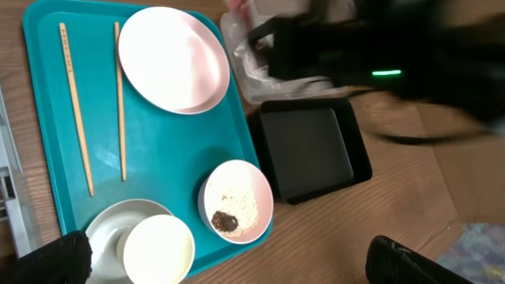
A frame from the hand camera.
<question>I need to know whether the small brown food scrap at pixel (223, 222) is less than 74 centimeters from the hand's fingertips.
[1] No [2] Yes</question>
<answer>2</answer>
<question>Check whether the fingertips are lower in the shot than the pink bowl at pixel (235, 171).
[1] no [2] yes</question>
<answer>2</answer>
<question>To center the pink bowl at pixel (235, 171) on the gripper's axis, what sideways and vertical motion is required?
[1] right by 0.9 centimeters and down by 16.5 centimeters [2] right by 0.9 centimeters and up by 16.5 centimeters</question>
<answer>1</answer>
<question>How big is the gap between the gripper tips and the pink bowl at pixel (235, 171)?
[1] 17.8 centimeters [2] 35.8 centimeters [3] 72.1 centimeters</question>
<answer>2</answer>
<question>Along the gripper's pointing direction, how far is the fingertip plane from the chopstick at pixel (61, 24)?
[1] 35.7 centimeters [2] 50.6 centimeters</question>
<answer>1</answer>
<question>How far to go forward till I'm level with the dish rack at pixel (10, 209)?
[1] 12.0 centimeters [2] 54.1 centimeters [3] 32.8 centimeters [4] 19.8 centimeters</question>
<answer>1</answer>
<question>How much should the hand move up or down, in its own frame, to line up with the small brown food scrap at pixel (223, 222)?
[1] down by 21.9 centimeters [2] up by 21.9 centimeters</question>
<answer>1</answer>
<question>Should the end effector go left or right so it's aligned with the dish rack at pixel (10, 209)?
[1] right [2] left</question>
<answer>2</answer>
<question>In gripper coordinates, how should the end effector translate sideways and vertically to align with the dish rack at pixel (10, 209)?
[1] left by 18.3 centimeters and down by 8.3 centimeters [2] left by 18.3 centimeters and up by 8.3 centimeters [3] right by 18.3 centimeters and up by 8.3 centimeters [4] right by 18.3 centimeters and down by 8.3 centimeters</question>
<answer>1</answer>
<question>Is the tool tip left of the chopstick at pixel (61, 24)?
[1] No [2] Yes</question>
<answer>1</answer>
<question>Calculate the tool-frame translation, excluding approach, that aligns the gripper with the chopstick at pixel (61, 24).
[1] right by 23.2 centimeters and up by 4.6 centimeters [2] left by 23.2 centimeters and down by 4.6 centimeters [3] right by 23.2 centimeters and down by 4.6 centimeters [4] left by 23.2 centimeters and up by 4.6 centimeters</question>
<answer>4</answer>
